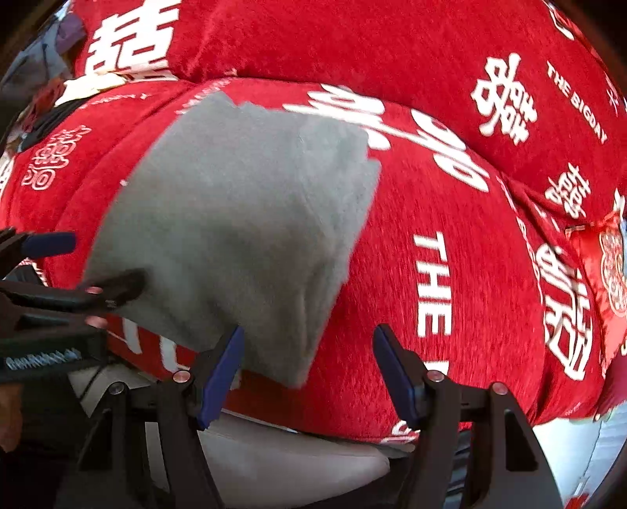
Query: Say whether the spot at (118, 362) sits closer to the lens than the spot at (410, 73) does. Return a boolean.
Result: True
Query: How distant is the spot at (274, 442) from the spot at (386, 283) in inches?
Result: 7.5
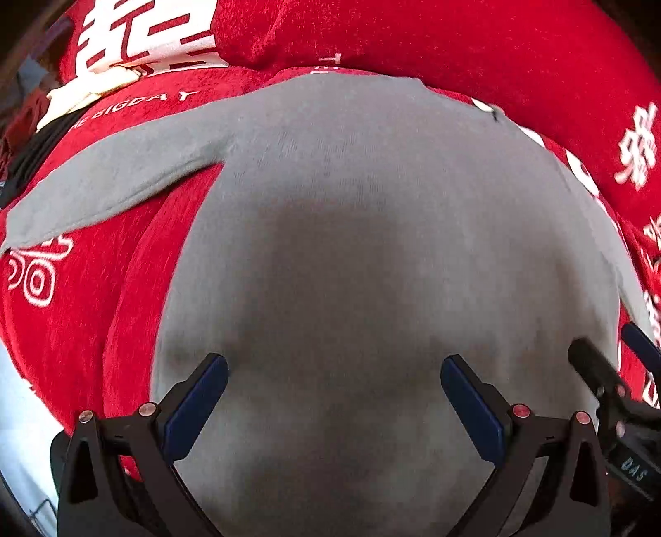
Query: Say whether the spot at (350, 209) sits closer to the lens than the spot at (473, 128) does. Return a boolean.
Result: True
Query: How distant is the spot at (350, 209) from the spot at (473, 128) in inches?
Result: 8.0
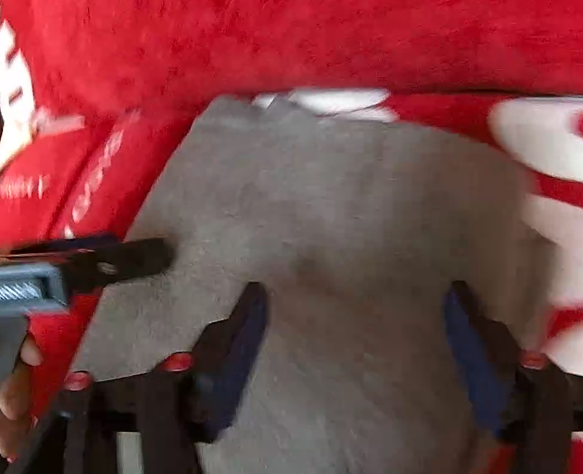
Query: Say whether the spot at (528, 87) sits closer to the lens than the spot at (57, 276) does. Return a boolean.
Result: False
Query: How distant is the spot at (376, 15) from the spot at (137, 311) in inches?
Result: 7.8
